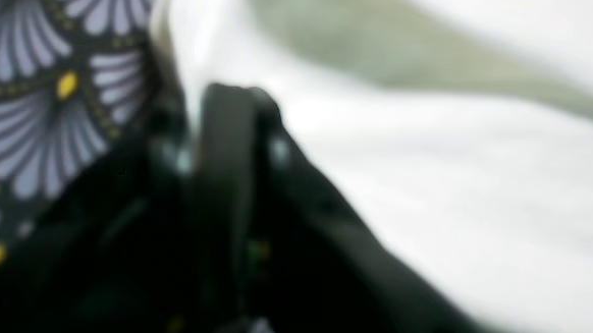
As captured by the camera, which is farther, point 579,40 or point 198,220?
point 579,40

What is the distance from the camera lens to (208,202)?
0.101 metres

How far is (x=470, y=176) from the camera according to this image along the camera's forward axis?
0.126 metres

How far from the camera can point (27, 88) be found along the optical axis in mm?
111

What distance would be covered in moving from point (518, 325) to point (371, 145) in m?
0.047

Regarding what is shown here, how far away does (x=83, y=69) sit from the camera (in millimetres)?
115

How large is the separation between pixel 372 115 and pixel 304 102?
15 mm

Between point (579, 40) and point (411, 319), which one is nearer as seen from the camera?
point (411, 319)

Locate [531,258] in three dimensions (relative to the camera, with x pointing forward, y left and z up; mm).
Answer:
(126, -48, -19)

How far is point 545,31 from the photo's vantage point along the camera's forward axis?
139 millimetres

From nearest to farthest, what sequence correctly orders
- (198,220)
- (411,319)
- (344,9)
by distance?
(411,319) → (198,220) → (344,9)

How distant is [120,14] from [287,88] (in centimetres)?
4.1

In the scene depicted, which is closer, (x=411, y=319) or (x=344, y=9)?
(x=411, y=319)

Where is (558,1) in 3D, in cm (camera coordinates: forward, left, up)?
(14.3, -6.1, 3.9)

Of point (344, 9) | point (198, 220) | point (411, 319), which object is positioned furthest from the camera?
point (344, 9)

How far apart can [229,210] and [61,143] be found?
0.040m

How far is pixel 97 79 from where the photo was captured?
11.5 cm

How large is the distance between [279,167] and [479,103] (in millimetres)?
57

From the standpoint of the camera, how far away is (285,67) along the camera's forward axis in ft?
0.399

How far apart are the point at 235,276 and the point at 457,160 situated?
0.055 metres

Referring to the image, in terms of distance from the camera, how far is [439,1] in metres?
0.135

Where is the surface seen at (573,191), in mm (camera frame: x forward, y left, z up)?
(131, -58, -5)

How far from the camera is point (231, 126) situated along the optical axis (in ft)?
0.338
